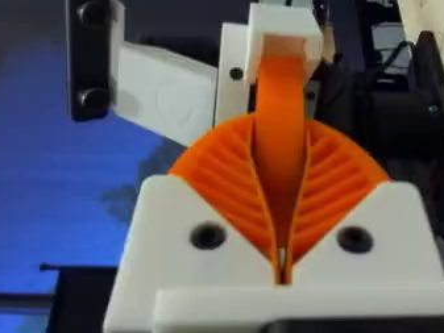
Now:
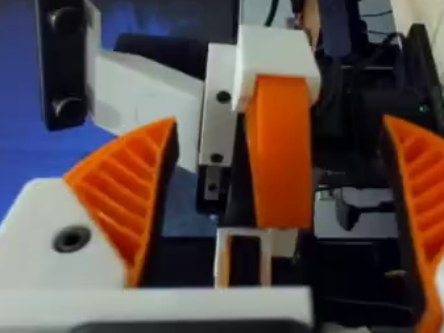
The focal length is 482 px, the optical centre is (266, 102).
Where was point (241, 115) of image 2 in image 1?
[253, 87]
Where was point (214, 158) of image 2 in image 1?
hidden
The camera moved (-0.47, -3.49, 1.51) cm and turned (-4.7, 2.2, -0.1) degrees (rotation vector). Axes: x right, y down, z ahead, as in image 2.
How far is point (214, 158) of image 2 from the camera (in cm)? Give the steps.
Match in image 1: hidden, so can't triangulate
Depth ≈ 27.3 cm
